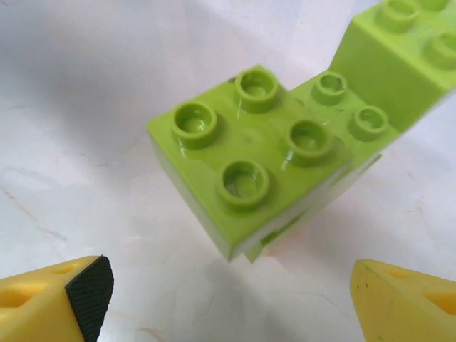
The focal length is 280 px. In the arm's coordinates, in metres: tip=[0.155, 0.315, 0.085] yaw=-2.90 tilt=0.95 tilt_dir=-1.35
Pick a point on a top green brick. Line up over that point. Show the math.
Top green brick: at (249, 157)
Going straight down, the gripper lands at: (230, 271)
Gap right in the image ~ 0.002 m
Gap up in the image ~ 0.015 m
Image right, in the arm's axes = (cos(yaw), sin(yaw)) = (cos(-2.90), sin(-2.90)) = (-0.971, -0.239)
Image up, in the arm's axes = (-sin(yaw), cos(yaw)) = (0.239, -0.971)
Move = gap right * image right + gap up * image up = 0.002 * (-0.971, -0.239) + 0.015 * (0.239, -0.971) = (0.002, -0.015) m
New position = tip + move = (0.155, 0.315) + (0.002, -0.015) = (0.157, 0.300) m
Length of the move = sqrt(0.002**2 + (-0.015)**2) = 0.015 m
Lined up before the move (within 0.02 m)? 0.015 < 0.02, so yes
